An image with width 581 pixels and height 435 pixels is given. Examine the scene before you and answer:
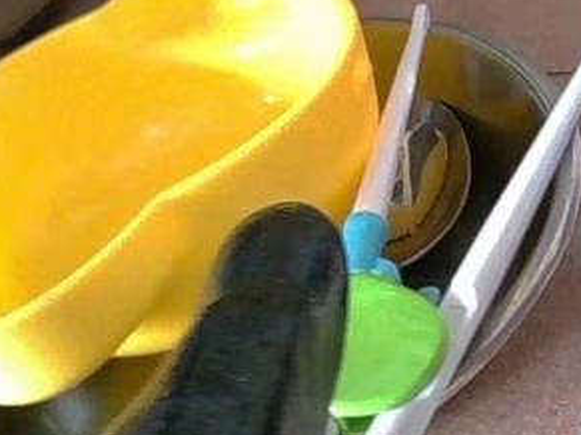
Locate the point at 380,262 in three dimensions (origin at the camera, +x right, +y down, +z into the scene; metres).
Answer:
(0.017, 0.009, 0.154)

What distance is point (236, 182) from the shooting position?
0.158m

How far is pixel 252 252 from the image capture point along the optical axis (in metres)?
0.095

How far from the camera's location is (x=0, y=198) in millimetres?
219

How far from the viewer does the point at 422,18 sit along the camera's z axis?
0.718 feet

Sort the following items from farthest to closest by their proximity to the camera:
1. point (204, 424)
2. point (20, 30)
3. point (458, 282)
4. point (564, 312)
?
point (20, 30) > point (564, 312) > point (458, 282) > point (204, 424)

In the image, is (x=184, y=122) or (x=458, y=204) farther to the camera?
(x=184, y=122)

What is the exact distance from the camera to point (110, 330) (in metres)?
0.152

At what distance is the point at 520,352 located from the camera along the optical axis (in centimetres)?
17.1

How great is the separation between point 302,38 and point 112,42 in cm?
5.9

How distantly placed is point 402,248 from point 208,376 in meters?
0.121

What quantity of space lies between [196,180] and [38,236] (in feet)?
0.275

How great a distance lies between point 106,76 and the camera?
245mm

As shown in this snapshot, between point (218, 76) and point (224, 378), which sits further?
point (218, 76)

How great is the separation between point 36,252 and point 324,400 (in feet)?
0.495

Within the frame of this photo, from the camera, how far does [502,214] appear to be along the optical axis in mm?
146

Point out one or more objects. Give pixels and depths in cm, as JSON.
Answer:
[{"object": "green spoon", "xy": [384, 346], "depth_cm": 12.8}, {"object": "steel bowl", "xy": [496, 88], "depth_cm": 20.8}]

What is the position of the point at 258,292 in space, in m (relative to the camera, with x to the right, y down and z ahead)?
(-0.003, 0.008, 0.083)
